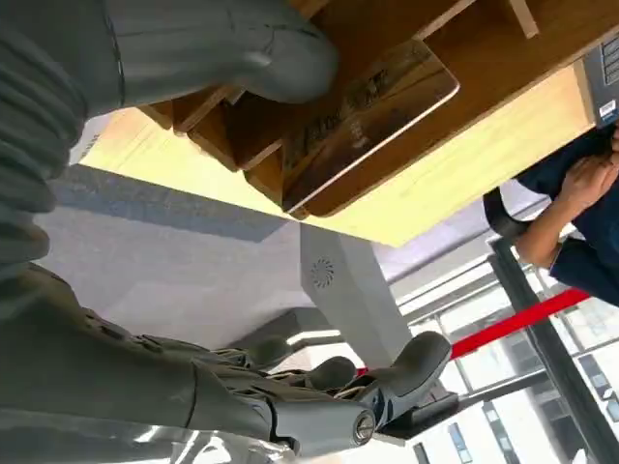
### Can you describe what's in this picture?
It's a tilted view of a room with grey robotic fingers in the foreground, a wooden unit with compartments holding a dark brown rounded panel, a person's arm at the right, and large windows beyond.

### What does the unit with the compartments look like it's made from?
It appears to be made of wood.

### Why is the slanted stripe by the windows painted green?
The stripe by the windows is actually red, not green.

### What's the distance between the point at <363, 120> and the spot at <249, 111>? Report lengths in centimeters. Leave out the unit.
5.3

